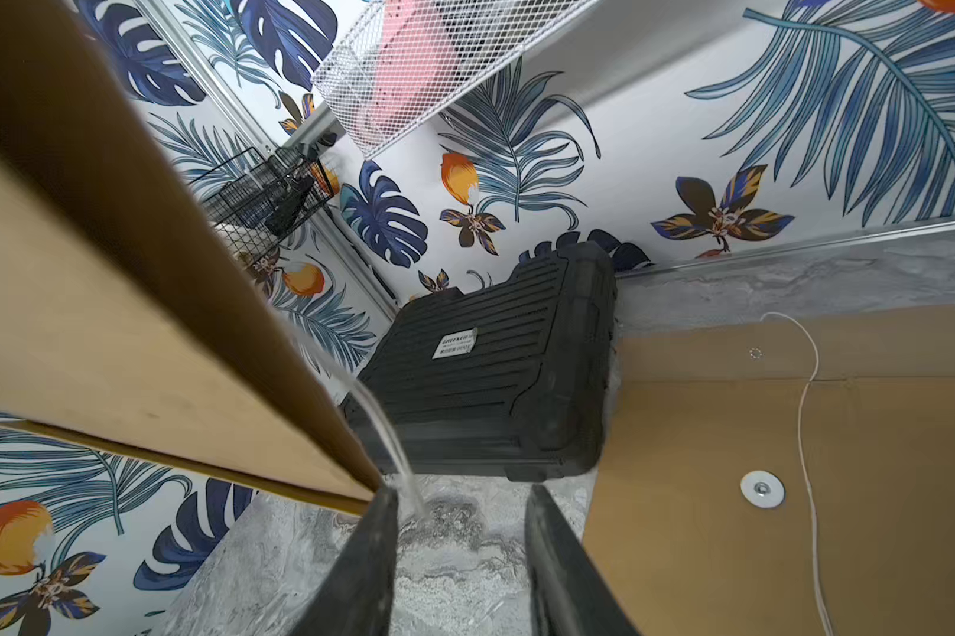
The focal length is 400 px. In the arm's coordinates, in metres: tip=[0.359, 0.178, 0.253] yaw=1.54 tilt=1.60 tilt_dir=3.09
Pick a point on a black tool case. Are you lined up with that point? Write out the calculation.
Black tool case: pixel (499, 410)
Spot straight below the gripper: below the image
Gap right in the image ≈ -0.064 m
Gap up in the image ≈ 0.227 m
Image right, in the arm's axes = (cos(yaw), sin(yaw)) = (cos(1.54), sin(1.54)) = (0.031, 1.000)
Image up, in the arm's axes = (-sin(yaw), cos(yaw)) = (-1.000, 0.031)
Move = gap right · image right + gap up · image up = -0.064 · (0.031, 1.000) + 0.227 · (-1.000, 0.031) = (-0.229, -0.057) m
New position = tip + move = (0.359, 0.178) + (-0.229, -0.057) = (0.130, 0.121) m
Distance to move = √((-0.229)² + (-0.057)²) = 0.236 m
Lined up (within 0.02 m)? 0.236 ≥ 0.02, so no
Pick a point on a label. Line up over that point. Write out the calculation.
Label: pixel (455, 345)
Spot straight below the gripper: below the image
Gap right in the image ≈ -0.114 m
Gap up in the image ≈ 0.366 m
Image right, in the arm's axes = (cos(yaw), sin(yaw)) = (cos(1.54), sin(1.54)) = (0.031, 1.000)
Image up, in the arm's axes = (-sin(yaw), cos(yaw)) = (-1.000, 0.031)
Move = gap right · image right + gap up · image up = -0.114 · (0.031, 1.000) + 0.366 · (-1.000, 0.031) = (-0.370, -0.103) m
New position = tip + move = (0.359, 0.178) + (-0.370, -0.103) = (-0.011, 0.075) m
Distance to move = √((-0.370)² + (-0.103)²) = 0.384 m
Lined up to begin with (within 0.02 m)? 0.384 ≥ 0.02, so no
